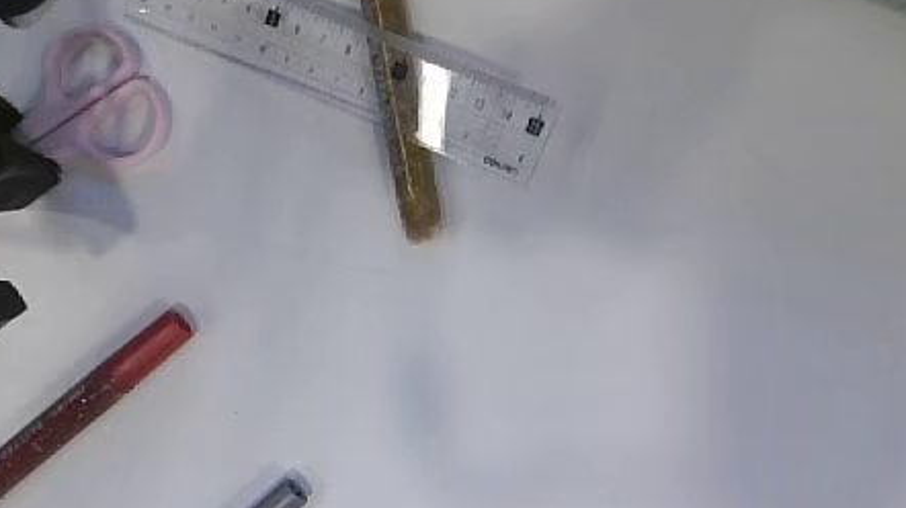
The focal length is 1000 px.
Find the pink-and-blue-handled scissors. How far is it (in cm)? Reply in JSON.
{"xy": [103, 111], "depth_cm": 36.3}
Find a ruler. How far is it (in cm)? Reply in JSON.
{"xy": [208, 3], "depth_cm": 35.5}
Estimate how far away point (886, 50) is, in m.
0.32
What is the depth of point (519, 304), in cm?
34.4
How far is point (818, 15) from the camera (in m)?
0.32
